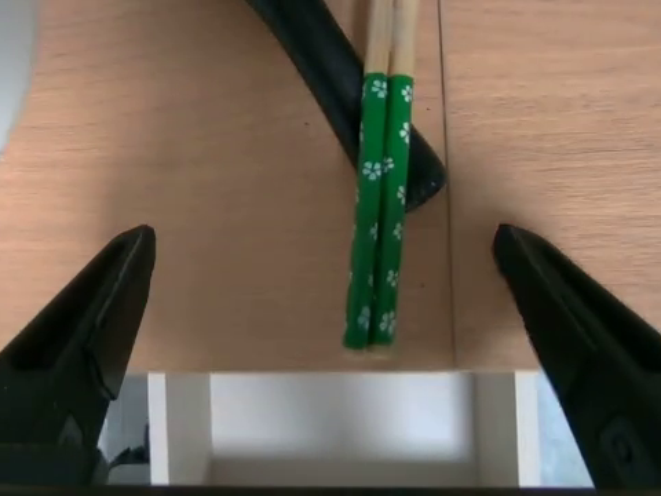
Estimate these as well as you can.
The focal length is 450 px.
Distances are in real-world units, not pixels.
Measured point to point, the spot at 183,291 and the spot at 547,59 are 136 millimetres apart.
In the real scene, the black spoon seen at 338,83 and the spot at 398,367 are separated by 90 millimetres, point to point.
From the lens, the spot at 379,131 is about 135 millimetres away.
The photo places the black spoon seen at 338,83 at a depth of 139 millimetres.
